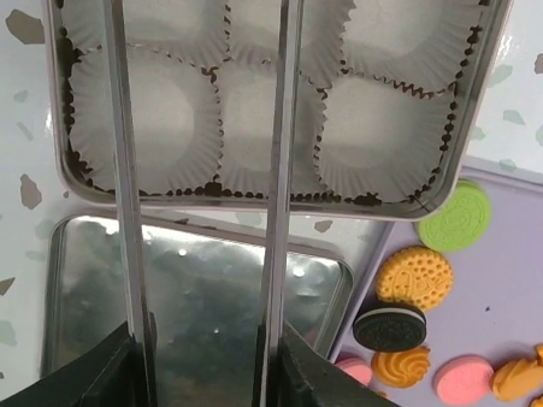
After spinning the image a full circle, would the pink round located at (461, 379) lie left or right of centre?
Right.
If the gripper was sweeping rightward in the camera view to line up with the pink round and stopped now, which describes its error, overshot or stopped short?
Stopped short.
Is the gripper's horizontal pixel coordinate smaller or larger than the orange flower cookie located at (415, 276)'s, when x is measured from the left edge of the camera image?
Smaller.
